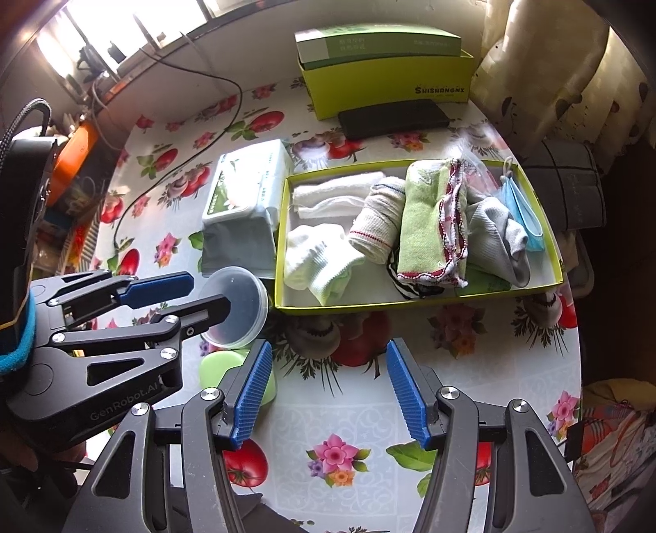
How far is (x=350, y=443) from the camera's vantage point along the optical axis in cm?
19.5

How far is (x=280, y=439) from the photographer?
8.16 inches

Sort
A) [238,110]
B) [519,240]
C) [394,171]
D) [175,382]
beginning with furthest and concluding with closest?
[238,110], [394,171], [519,240], [175,382]

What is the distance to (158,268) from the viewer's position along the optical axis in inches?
12.38

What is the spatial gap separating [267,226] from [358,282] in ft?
0.33

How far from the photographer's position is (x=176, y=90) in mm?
379

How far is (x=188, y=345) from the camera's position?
10.27 inches

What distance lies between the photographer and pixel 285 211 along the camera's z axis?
256mm

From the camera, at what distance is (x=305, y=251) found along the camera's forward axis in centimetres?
22.3

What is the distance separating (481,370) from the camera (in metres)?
0.19

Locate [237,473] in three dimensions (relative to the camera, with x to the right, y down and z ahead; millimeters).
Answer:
(-98, 210, 199)

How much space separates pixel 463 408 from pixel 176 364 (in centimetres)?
10.4

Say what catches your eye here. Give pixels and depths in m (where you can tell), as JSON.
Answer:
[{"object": "bench", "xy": [357, 410], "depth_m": 0.205}, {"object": "tray", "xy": [372, 285], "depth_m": 0.237}, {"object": "phone", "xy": [394, 119], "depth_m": 0.308}, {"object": "blue mask", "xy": [523, 211], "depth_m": 0.199}, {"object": "white sock", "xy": [318, 263], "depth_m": 0.219}, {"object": "curtain", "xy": [558, 70]}]

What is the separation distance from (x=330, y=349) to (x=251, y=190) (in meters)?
0.17

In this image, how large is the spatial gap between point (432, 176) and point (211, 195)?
222 mm

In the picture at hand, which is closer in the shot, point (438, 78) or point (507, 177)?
point (507, 177)

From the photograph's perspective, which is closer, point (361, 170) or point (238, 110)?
point (361, 170)

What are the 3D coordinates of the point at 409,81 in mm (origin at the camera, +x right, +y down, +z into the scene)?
(127, -305, 287)
